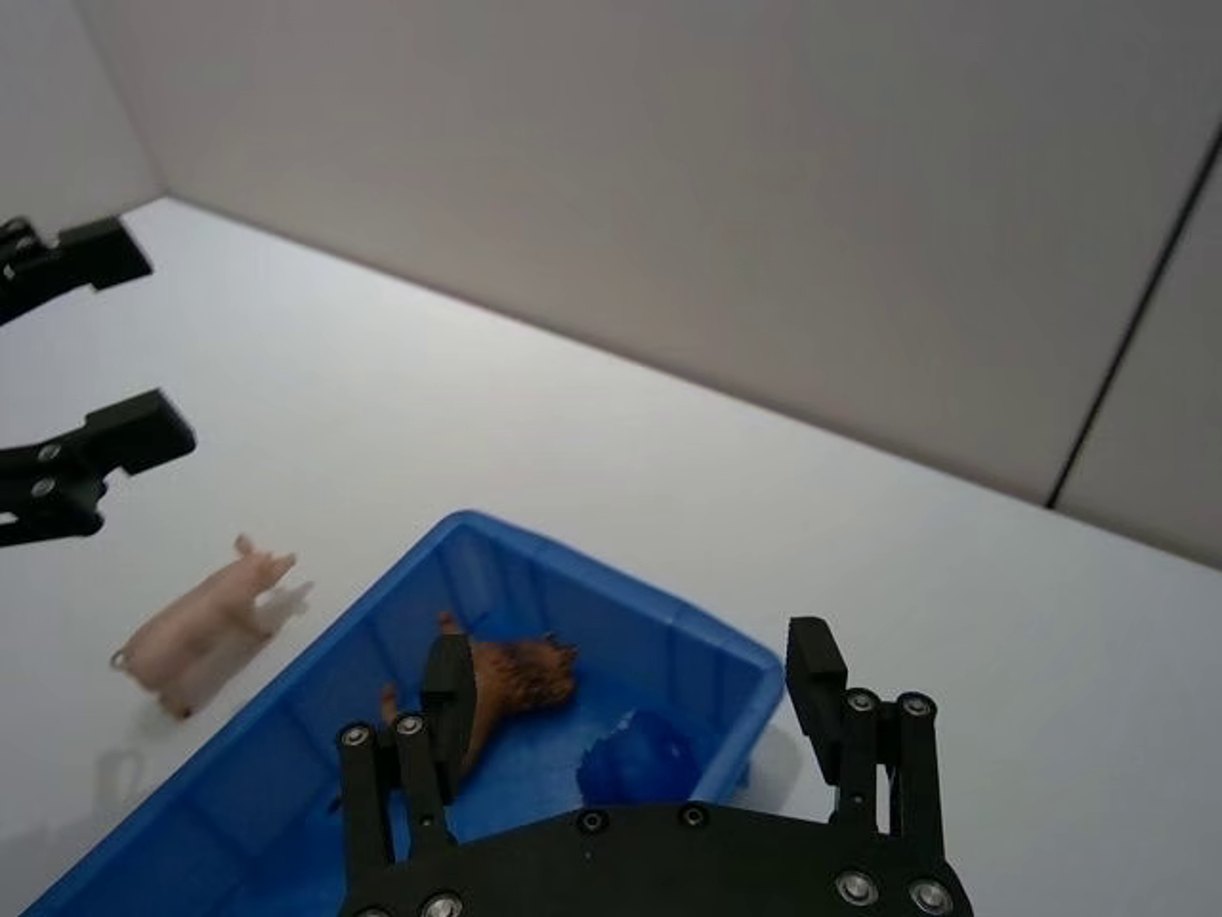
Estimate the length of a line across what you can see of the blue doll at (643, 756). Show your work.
Actual span ≈ 4.8 cm
Edges: (582, 759), (694, 755)
Span in the image = √((694 - 582)² + (759 - 755)²) = 112 px
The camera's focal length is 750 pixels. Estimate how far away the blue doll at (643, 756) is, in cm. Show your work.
Distance = focal length · actual span / span in the image = 750 · 4.8 / 112 = 32.1 cm
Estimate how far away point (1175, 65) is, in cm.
29.8
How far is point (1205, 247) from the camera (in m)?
0.326
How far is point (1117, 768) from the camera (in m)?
0.325
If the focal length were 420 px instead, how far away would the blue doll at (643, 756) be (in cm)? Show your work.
Distance = focal length · actual span / span in the image = 420 · 4.8 / 112 = 18.0 cm
